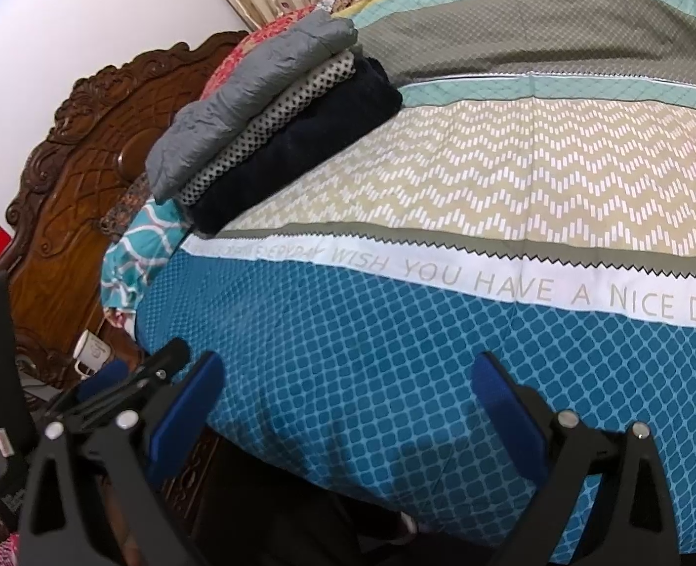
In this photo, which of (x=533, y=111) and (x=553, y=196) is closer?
(x=553, y=196)

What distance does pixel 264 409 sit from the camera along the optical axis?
26.5 centimetres

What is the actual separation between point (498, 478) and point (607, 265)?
0.555ft

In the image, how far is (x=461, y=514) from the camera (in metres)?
0.137

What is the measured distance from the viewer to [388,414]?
0.675ft

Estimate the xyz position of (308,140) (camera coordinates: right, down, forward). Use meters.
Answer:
(-0.067, -0.241, 0.474)

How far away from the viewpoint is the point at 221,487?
31.6cm

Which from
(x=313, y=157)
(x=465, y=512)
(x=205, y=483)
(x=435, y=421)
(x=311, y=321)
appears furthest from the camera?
(x=205, y=483)

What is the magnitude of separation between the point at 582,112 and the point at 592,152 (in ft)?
0.341

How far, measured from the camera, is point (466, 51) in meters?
0.407

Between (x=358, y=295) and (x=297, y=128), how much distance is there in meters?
0.344

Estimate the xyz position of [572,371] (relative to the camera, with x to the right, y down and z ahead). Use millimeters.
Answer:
(145, 58, 151)

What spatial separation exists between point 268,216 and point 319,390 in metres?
0.329

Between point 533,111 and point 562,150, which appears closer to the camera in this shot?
point 562,150

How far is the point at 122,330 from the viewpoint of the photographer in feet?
2.431

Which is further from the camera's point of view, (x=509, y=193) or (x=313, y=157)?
(x=313, y=157)

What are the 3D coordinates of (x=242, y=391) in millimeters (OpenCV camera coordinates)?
(-109, 113, 290)

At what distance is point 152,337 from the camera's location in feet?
1.469

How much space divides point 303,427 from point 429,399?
0.110m

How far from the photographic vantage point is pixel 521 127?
11.77 inches

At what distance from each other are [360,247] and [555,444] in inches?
10.76

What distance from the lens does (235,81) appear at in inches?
16.15

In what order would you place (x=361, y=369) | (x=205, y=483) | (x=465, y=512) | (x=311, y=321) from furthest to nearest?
1. (x=205, y=483)
2. (x=311, y=321)
3. (x=361, y=369)
4. (x=465, y=512)
